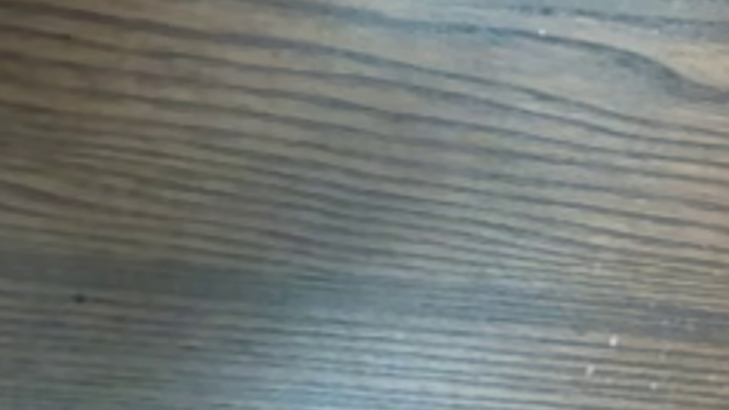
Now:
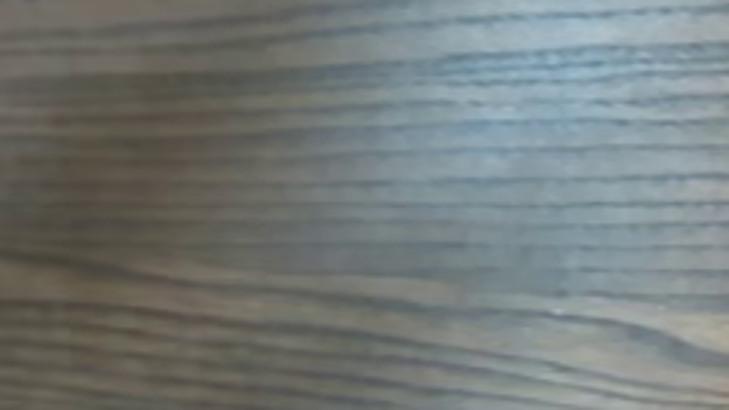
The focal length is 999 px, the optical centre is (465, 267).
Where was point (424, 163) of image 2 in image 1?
out of view
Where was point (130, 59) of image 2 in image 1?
out of view
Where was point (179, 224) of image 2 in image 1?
out of view
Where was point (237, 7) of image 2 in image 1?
out of view
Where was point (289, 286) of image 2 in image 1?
out of view
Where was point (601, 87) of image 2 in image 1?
out of view
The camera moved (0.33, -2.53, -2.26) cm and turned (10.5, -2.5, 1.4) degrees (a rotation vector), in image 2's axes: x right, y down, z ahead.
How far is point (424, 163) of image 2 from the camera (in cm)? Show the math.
Match in image 1: out of view, so can't triangulate
Depth ≈ 26.4 cm
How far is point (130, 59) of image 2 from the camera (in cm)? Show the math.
Match in image 1: out of view, so can't triangulate
Depth ≈ 25.2 cm
